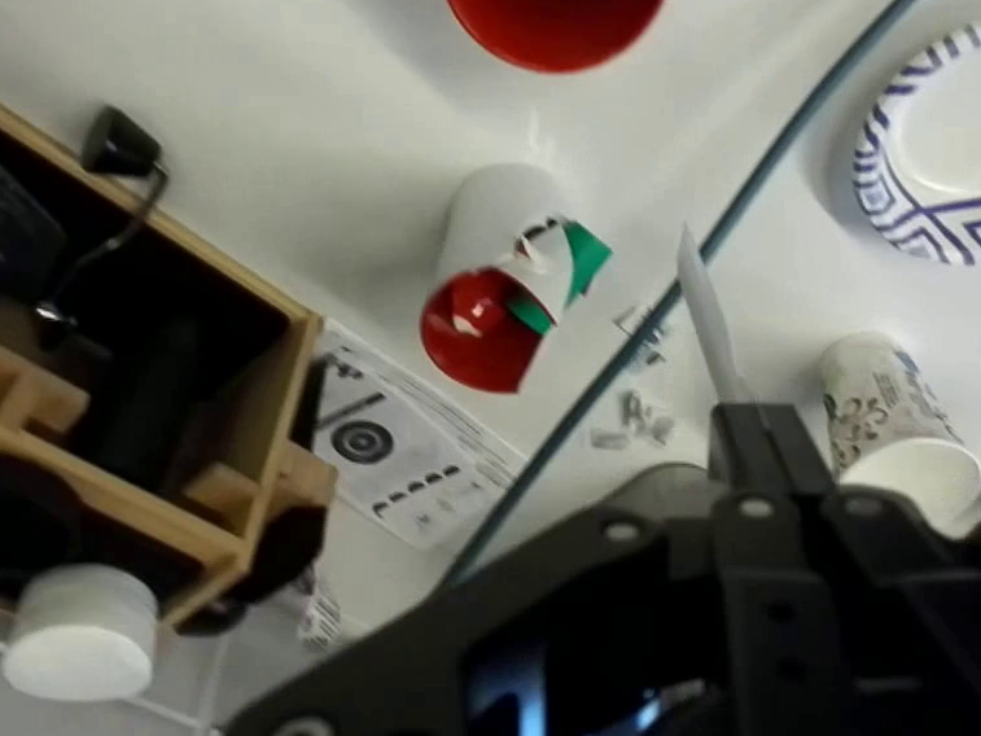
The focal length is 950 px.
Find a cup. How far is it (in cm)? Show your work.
Location: (901, 454)
Edge pixels: (829, 348), (943, 524)
Size in pixels = √((943 - 829)² + (524 - 348)²) = 210 px
True size ≈ 13.3 cm
Depth = focal length · true size / size in pixels = 950 · 13.3 / 210 = 60.2 cm
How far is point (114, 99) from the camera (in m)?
0.509
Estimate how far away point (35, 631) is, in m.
0.418
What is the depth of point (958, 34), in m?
0.463
